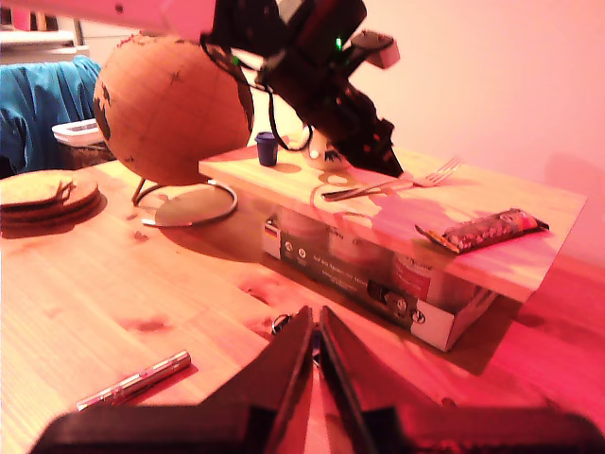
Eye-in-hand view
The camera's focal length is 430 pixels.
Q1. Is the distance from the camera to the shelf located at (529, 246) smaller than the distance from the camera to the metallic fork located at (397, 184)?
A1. Yes

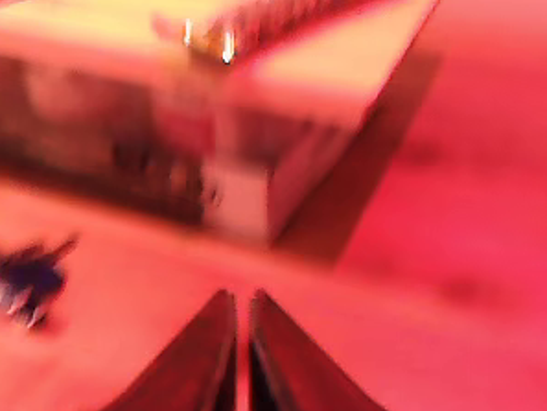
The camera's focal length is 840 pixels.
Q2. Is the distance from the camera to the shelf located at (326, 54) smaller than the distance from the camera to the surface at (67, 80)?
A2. Yes

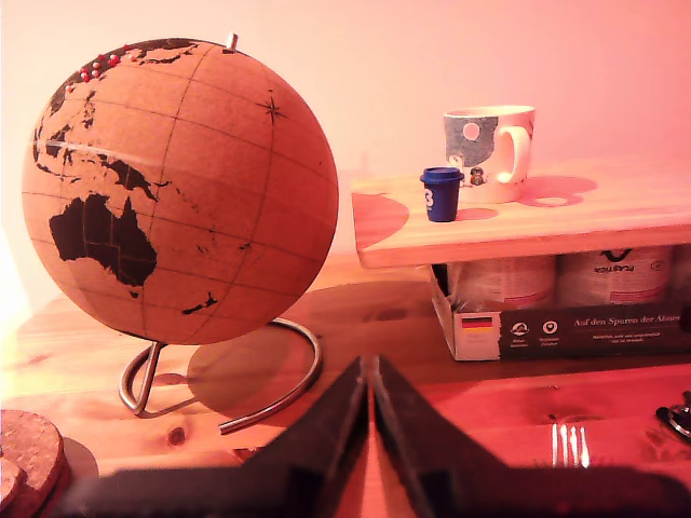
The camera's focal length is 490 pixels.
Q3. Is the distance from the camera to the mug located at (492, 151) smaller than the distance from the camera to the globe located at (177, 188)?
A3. No

